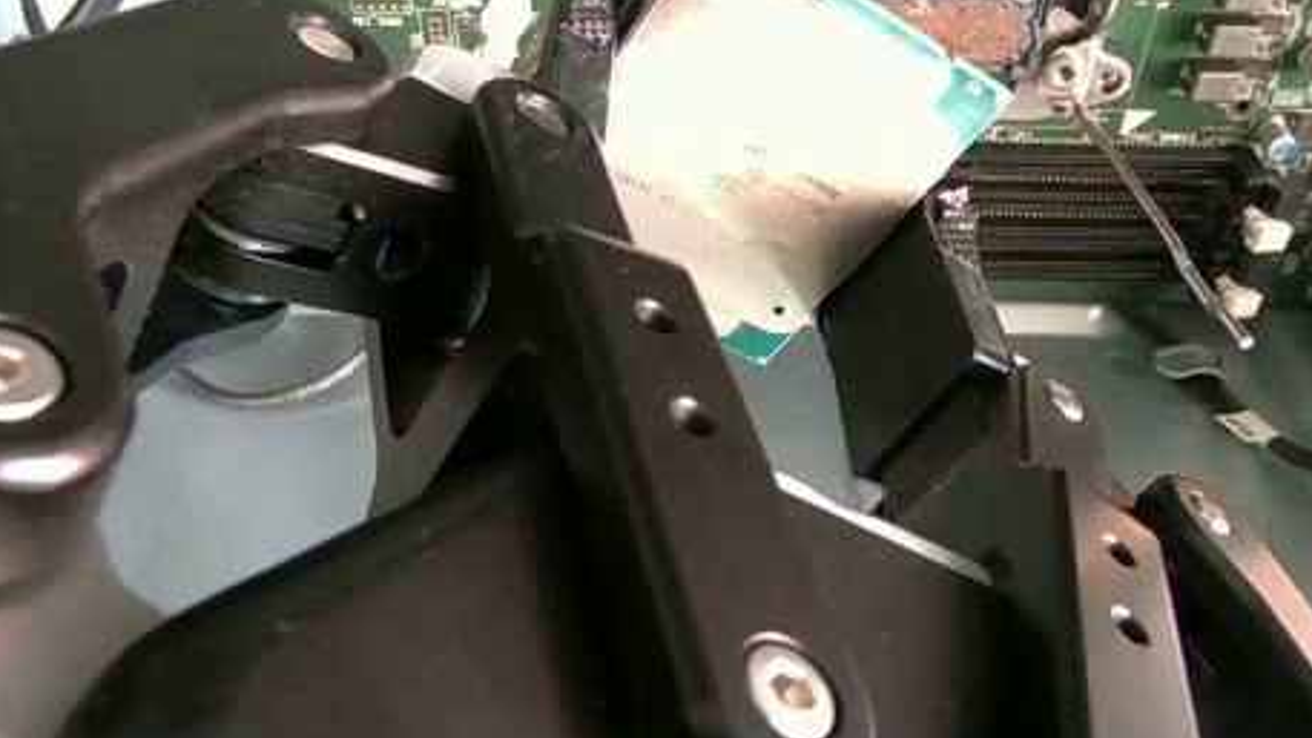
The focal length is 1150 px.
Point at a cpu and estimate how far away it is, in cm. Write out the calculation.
Location: (790, 116)
Endpoints: (637, 6), (885, 232)
Span in pixels = √((885 - 637)² + (232 - 6)²) = 336 px
Real span ≈ 4.4 cm
Depth = focal length × real span / span in pixels = 1150 × 4.4 / 336 = 15.1 cm
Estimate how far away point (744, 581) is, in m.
0.072
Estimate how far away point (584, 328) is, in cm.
8.7
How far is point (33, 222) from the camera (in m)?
0.071
